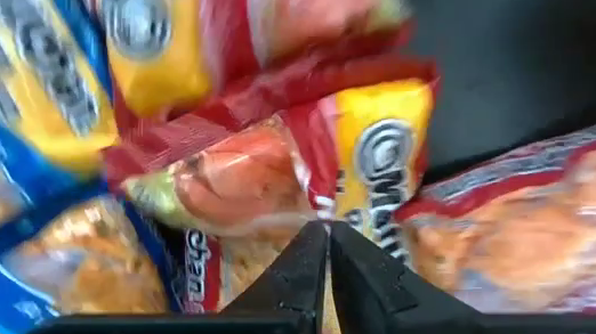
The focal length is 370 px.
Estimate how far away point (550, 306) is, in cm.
12.9
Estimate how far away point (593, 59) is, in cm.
15.8
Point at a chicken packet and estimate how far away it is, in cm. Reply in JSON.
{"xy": [88, 265], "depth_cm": 13.9}
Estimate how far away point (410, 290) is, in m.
0.065
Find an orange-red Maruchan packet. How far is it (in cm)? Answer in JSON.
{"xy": [240, 189], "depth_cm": 11.2}
